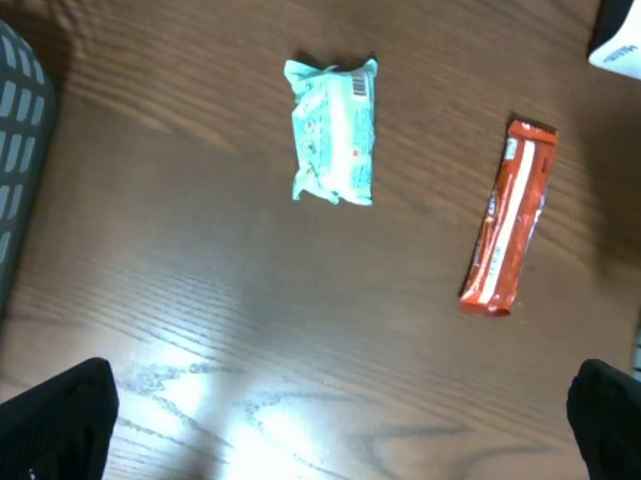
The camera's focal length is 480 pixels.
Suppose the teal snack packet seen at (335, 94) stays put and the orange packet seen at (517, 200) gets nudged toward it. Seen from the camera, does the orange packet seen at (517, 200) slide left or right?
Left
Sweeping the orange packet seen at (517, 200) closer to the teal snack packet seen at (335, 94): fingers go on which side of the orange packet seen at (517, 200), left or right, in the camera view?
Right
